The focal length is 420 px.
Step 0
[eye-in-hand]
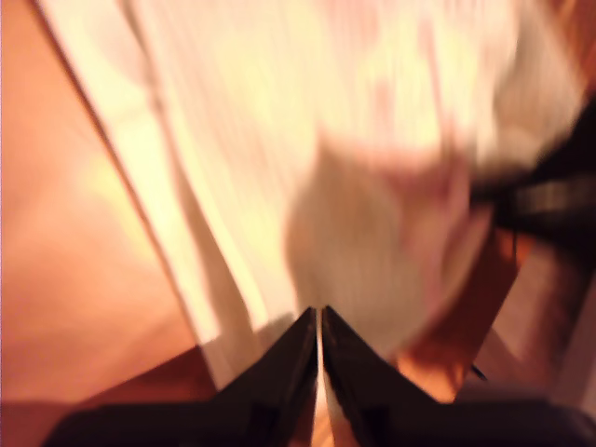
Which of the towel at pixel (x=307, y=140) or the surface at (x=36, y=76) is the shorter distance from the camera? The surface at (x=36, y=76).
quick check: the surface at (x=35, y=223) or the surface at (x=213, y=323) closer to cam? The surface at (x=35, y=223).
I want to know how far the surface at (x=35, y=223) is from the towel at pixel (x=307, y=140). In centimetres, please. 10.3 cm.
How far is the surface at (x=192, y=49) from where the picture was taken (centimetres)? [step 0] 15.4 cm.
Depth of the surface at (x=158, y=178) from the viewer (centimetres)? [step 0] 14.5 cm.
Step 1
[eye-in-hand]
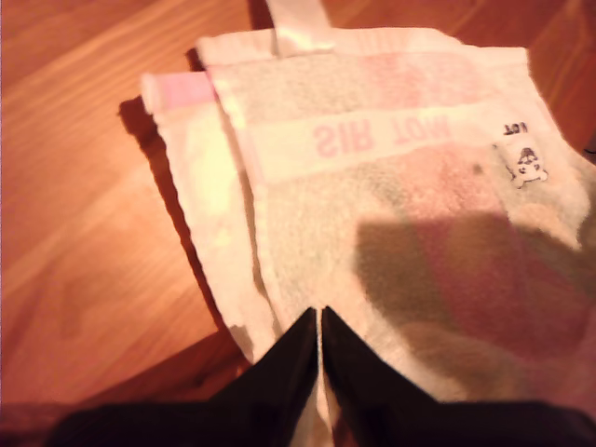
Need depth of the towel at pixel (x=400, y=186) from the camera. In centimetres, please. 21.0 cm.
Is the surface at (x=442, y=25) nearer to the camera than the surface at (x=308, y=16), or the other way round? The surface at (x=308, y=16).
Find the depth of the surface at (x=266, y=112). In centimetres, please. 18.3 cm.
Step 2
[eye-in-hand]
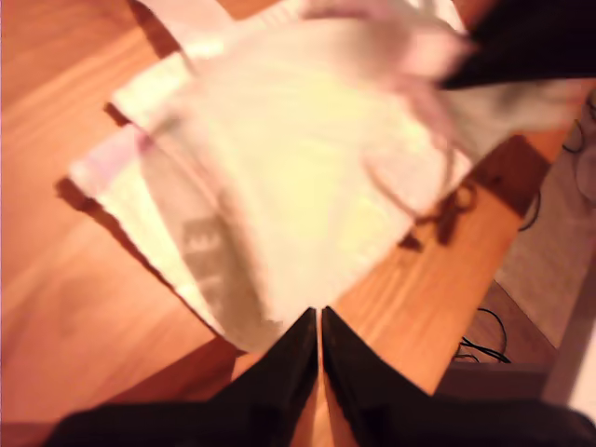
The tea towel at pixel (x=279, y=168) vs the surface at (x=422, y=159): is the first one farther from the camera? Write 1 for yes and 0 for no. 0
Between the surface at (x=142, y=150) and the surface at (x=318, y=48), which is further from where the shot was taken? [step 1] The surface at (x=318, y=48).
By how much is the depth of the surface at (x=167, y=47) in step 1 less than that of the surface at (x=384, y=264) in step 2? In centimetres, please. 5.1 cm.
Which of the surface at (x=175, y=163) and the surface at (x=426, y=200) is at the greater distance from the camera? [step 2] The surface at (x=426, y=200).
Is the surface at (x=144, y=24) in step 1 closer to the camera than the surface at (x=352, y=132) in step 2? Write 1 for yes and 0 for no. 1
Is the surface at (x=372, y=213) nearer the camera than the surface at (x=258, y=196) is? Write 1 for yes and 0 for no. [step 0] 0
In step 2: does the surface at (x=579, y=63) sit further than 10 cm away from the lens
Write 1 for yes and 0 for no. 1
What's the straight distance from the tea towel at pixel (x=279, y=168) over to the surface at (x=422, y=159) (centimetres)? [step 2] 8.6 cm.
